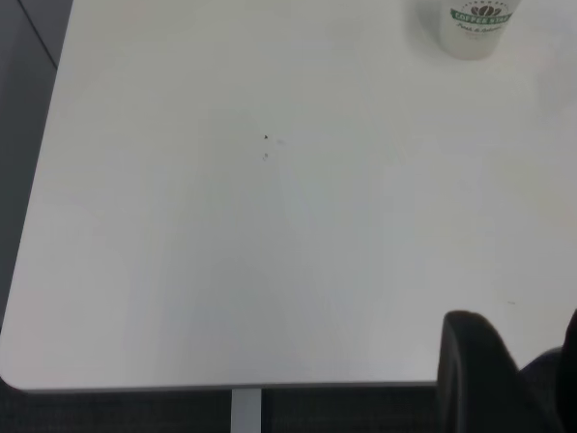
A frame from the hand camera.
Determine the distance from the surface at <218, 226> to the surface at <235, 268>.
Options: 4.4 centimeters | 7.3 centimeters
4.4 centimeters
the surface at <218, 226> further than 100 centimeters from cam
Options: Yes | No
No
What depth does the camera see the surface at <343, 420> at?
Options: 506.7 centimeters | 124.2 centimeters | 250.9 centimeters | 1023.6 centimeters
124.2 centimeters
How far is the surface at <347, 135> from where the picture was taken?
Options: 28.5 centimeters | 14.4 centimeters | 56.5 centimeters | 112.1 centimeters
56.5 centimeters
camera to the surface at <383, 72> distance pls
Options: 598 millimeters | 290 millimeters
598 millimeters
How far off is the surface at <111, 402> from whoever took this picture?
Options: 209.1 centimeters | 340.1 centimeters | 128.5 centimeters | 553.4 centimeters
128.5 centimeters
